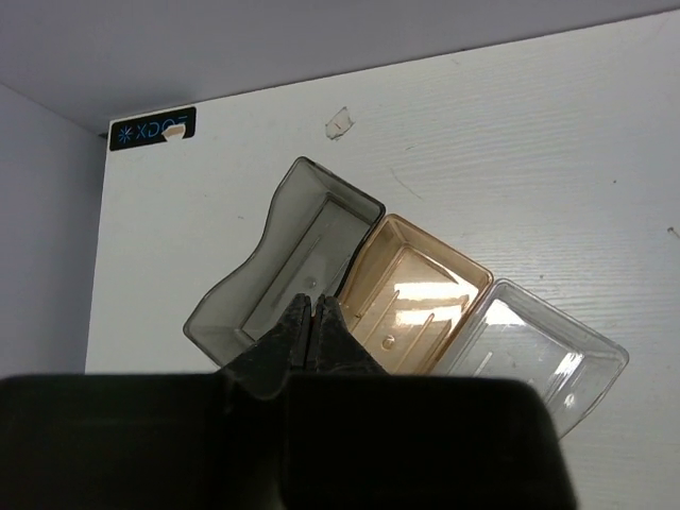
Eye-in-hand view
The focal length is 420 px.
Estimate the distance from the camera to the black label at pixel (152,132). Round it. ~0.44 m
What's the straight distance from the black label at pixel (152,132) over to the spot at pixel (135,22)? Round it. ~0.13 m
More than 0.46 m between the camera and the spot at pixel (597,275)? no
I'd like to know which is nearer the camera: the spot at pixel (135,22) or the spot at pixel (46,369). the spot at pixel (135,22)
